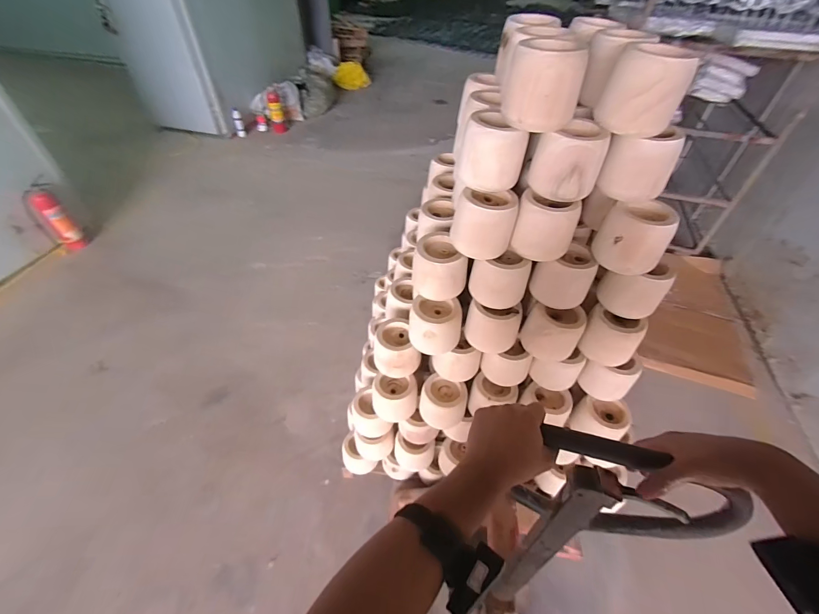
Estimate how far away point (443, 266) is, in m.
0.840
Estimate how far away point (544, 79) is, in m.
0.598
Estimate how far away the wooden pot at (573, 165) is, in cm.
72.3
